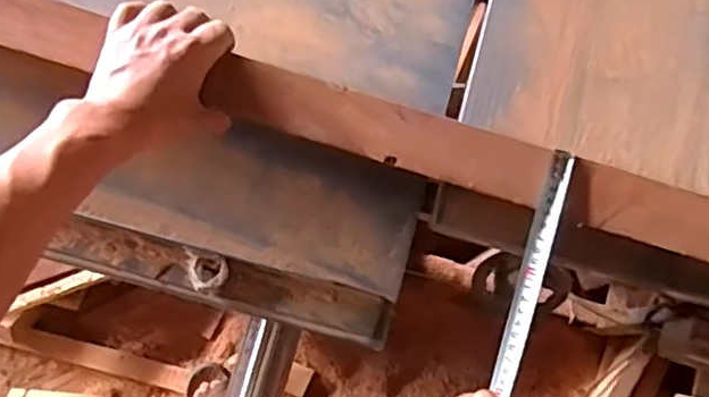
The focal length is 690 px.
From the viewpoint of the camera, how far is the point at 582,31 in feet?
2.24

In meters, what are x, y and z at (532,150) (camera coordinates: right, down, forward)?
(0.138, -0.037, 0.536)

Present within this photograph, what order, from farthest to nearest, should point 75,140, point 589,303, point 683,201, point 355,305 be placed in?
point 589,303, point 355,305, point 683,201, point 75,140

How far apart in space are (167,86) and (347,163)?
0.19 meters

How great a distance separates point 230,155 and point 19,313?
2.506 feet

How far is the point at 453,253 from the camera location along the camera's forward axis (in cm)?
120.4

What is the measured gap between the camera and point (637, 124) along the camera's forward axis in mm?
661

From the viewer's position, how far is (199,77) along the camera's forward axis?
539mm

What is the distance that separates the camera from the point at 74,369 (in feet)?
4.21

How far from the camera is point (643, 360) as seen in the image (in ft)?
3.89

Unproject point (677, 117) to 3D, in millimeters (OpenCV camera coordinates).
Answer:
(308, -77, 662)

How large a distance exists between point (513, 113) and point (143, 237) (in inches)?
14.46

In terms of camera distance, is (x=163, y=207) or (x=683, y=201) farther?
(x=163, y=207)

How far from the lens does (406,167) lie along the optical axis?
0.55 meters

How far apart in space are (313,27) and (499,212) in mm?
259

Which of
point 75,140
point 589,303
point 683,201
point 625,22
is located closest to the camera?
point 75,140

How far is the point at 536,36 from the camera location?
0.68 meters

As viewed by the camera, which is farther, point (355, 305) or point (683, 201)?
point (355, 305)

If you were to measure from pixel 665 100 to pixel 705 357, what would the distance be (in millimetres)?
376

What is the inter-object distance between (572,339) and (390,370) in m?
0.34

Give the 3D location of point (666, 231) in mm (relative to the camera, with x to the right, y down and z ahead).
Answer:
(241, 26, 534)

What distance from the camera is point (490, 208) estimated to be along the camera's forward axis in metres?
0.62

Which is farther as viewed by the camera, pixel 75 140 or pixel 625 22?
pixel 625 22
